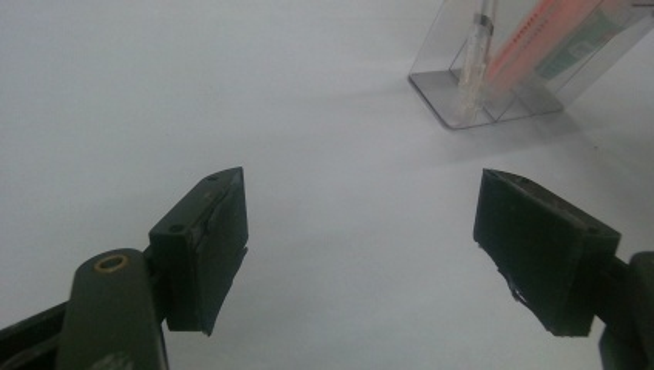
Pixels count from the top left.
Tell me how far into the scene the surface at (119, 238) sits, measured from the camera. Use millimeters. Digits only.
134
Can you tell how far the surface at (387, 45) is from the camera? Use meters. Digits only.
0.268
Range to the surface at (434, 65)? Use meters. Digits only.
0.225
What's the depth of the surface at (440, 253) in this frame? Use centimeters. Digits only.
16.3
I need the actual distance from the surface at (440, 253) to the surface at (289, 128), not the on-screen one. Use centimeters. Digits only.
10.4
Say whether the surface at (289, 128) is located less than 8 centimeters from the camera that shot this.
No.
